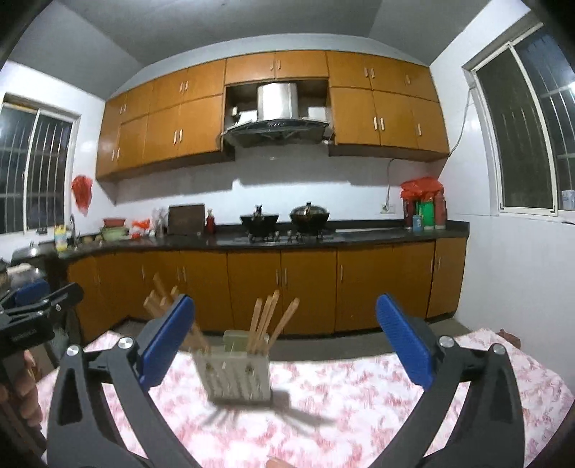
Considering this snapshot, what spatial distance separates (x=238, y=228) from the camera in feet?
6.699

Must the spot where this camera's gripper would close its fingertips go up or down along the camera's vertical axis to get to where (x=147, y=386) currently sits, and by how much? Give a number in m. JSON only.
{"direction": "down", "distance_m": 0.019}

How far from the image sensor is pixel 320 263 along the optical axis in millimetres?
1480

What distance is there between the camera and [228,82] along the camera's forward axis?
61.57 inches

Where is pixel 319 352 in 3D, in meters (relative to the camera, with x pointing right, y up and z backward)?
(0.234, -0.833, -1.392)

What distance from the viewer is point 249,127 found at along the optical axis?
153.5cm

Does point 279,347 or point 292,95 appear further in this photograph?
point 292,95

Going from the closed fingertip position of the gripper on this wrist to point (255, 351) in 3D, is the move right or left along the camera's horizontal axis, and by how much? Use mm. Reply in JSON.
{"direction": "left", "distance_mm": 49}

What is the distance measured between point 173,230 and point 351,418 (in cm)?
217.4

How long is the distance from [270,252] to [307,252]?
25.1cm

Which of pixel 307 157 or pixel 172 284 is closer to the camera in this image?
pixel 172 284

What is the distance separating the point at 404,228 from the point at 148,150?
2513mm

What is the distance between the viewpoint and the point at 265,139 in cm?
181.0

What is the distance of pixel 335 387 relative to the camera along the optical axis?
14.80 inches

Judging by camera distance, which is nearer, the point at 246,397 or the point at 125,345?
the point at 125,345

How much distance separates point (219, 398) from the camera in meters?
0.325

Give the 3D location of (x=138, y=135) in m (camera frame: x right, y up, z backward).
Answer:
(-1.446, 0.967, -1.649)

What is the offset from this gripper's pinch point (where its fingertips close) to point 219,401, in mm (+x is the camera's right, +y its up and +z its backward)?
(-132, -289, -197)

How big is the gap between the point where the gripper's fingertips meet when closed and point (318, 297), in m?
1.458

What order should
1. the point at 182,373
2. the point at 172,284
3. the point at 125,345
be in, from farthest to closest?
the point at 172,284
the point at 182,373
the point at 125,345

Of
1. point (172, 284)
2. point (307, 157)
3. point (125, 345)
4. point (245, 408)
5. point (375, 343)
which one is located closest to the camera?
point (125, 345)

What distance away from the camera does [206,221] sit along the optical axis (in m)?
2.032

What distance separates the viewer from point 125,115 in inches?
64.09

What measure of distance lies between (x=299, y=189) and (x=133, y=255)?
5.270 ft

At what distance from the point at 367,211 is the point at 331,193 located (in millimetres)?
389

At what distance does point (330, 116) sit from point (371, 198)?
848 mm

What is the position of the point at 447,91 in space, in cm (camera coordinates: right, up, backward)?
(149.1, 132.4, -130.1)
